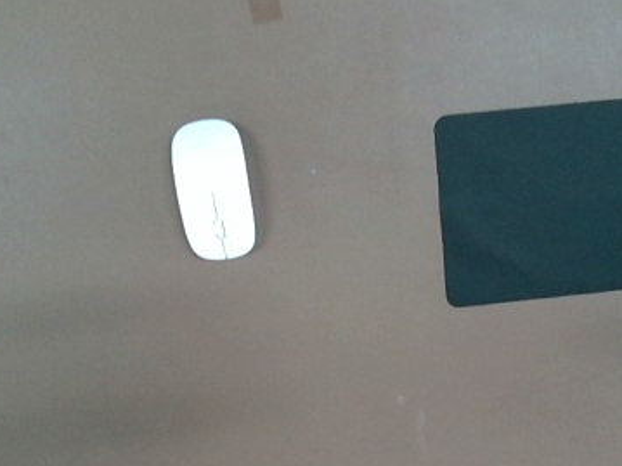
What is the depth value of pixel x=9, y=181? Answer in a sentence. Pixel x=9, y=181 sits 0.563m from the camera.
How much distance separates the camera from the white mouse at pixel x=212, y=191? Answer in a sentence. Along the camera's viewing axis, the white mouse at pixel x=212, y=191 is 0.553m out.
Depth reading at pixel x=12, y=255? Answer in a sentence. Seen from the camera, pixel x=12, y=255 lies at a depth of 0.570m.
